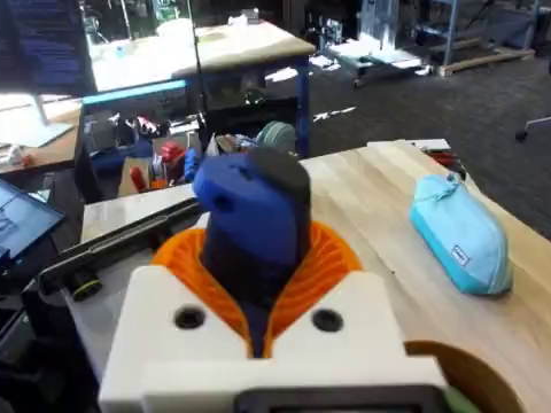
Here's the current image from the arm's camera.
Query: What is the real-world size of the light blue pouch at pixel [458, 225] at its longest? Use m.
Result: 0.23 m.
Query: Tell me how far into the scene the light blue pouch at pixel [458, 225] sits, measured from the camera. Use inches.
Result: 25 in.
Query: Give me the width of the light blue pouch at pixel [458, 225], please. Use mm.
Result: 102 mm.
